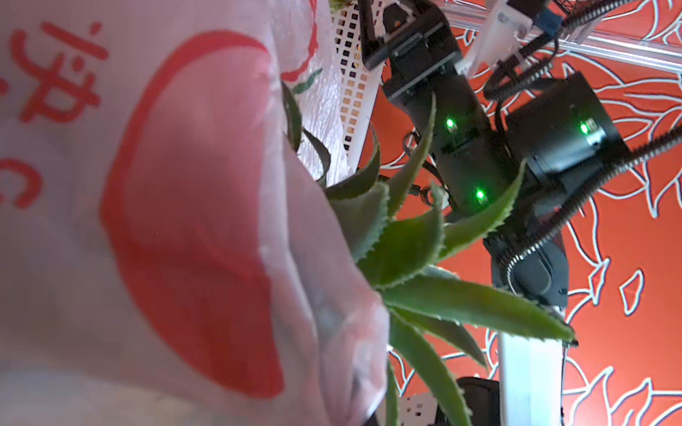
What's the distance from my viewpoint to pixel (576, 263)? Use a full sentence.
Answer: As far as I can tell, pixel (576, 263) is 0.772m from the camera.
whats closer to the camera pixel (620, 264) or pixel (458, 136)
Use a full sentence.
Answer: In the comparison between pixel (620, 264) and pixel (458, 136), the closer to the camera is pixel (458, 136).
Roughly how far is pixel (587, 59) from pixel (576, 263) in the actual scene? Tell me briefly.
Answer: Measured point to point, pixel (587, 59) and pixel (576, 263) are 0.391m apart.
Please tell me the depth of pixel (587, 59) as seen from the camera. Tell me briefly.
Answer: The camera depth at pixel (587, 59) is 0.762m.
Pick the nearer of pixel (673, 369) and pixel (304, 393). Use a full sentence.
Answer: Between pixel (673, 369) and pixel (304, 393), the lens is nearest to pixel (304, 393).
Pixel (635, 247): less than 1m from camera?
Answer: yes
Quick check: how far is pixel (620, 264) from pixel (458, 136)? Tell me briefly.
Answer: The Euclidean distance from pixel (620, 264) to pixel (458, 136) measures 0.660m.
